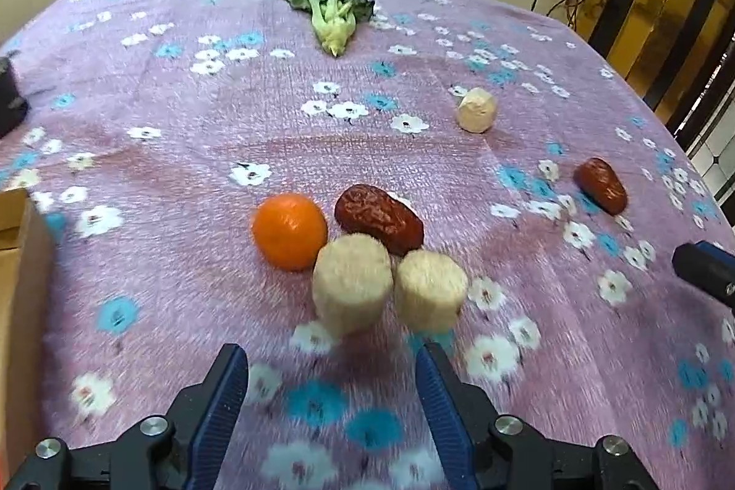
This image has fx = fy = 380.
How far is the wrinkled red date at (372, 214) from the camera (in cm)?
18.0
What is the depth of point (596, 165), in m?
0.226
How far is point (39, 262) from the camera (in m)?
0.145
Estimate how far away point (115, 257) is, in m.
0.170
